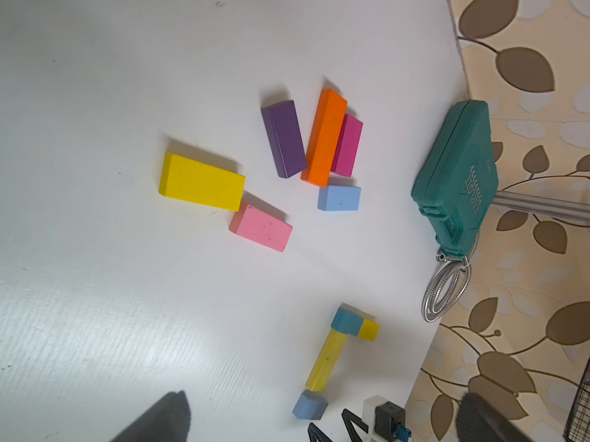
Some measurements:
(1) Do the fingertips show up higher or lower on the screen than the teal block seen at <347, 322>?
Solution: lower
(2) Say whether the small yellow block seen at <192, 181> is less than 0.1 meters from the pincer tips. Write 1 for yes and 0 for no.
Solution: 0
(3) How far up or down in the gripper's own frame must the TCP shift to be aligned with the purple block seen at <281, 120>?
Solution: 0.071 meters up
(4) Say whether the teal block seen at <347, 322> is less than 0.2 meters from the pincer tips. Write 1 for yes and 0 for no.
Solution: 0
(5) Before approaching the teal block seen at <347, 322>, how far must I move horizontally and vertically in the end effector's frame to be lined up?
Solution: 0.036 meters right / 0.192 meters down
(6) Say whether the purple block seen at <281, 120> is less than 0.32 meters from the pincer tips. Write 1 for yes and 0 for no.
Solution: 1
